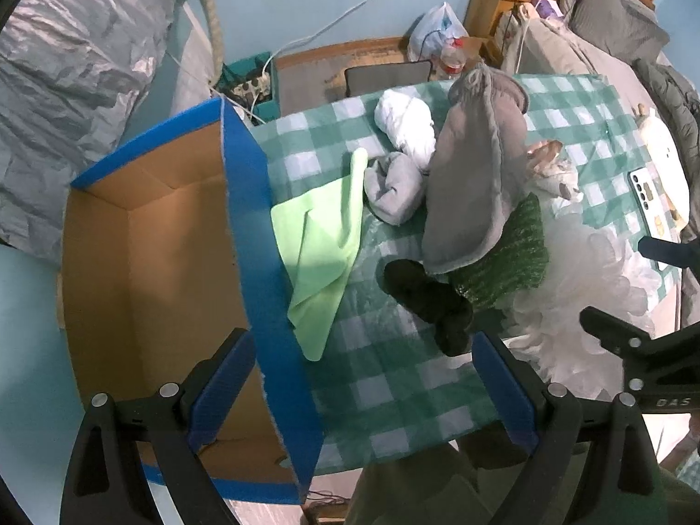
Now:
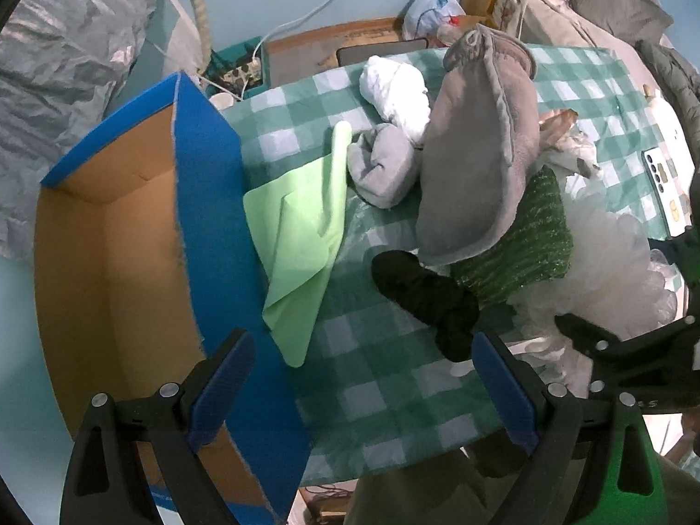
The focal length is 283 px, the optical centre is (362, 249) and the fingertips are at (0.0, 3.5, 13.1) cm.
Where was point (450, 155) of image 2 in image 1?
[452, 181]
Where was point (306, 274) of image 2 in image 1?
[326, 279]
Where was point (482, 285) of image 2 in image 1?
[475, 292]
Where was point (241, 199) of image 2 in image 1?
[269, 212]
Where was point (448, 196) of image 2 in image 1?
[450, 215]
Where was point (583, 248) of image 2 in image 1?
[557, 262]
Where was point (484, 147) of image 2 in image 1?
[481, 174]
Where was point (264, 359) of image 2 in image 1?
[286, 353]
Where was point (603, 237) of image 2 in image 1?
[575, 252]
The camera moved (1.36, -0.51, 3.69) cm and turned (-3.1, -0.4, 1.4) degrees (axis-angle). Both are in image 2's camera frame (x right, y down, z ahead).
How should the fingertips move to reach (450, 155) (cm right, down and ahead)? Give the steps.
Match in image 1: (452, 181)
Lens distortion: small
With the camera's turn undone = (452, 181) rotated by (3.1, 0.4, -1.4) degrees = (454, 162)
Shift in y = 162 − 155 = 7 px, too small to triangulate
Estimated depth ≈ 17.1 cm
Right of the camera ≈ 5.8 cm
Down from the camera ≈ -6.1 cm
Offset = (right, down, depth) − fingertips = (5.8, -6.1, 17.1) − (0.0, 3.5, 13.1) = (5.8, -9.6, 4.0) cm
If I closed now, would that point be between the fingertips? no
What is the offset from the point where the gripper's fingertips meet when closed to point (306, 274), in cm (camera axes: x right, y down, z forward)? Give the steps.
Match in image 1: (326, 279)
Lens distortion: small
With the camera's turn undone = (326, 279) rotated by (3.1, 0.4, -1.4) degrees = (329, 264)
Shift in x = 329 − 306 = 23 px
Pixels from centre = 329 − 362 = -33 px
Depth = (focal length × move right − pixels from centre × move ahead) / shift = (283 × 1.36 − (-33) × 3.69) / 23 = (384.88 − (-121.77)) / 23 = 506.65 / 23 = 22.0 cm
Right of the camera = (x − centre x) × depth / focal length = (306 − 362) × 22.0 / 283 = -4.4 cm
Down from the camera = (y − centre y) × depth / focal length = (274 − 249) × 22.0 / 283 = 1.9 cm
Offset = (right, down, depth) − fingertips = (-4.4, 1.9, 22.0) − (0.0, 3.5, 13.1) = (-4.4, -1.6, 8.9) cm
If I closed now, would that point be between the fingertips? no
